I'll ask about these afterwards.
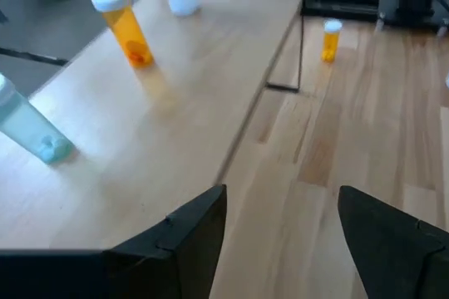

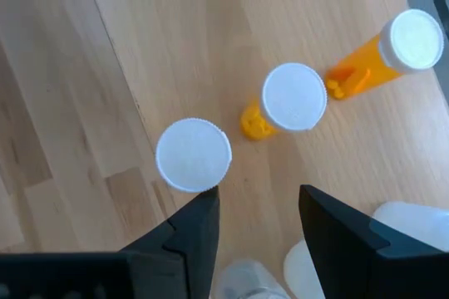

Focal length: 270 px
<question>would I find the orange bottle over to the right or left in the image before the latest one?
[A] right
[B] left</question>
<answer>[B] left</answer>
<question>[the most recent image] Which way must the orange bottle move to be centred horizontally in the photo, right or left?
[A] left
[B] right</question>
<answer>[A] left</answer>
